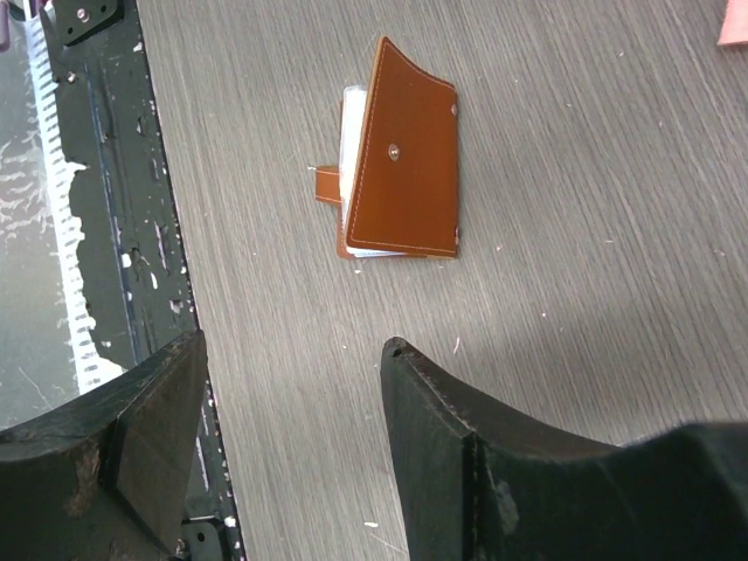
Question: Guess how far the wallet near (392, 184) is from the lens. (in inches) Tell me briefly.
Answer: Looking through the camera, the wallet near (392, 184) is about 10.4 inches away.

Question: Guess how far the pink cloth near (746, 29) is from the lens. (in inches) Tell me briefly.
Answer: Looking through the camera, the pink cloth near (746, 29) is about 9.5 inches away.

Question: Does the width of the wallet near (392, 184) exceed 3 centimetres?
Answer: yes

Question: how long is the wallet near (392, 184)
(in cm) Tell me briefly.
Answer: The object referred to as the wallet near (392, 184) is roughly 10.9 centimetres long.

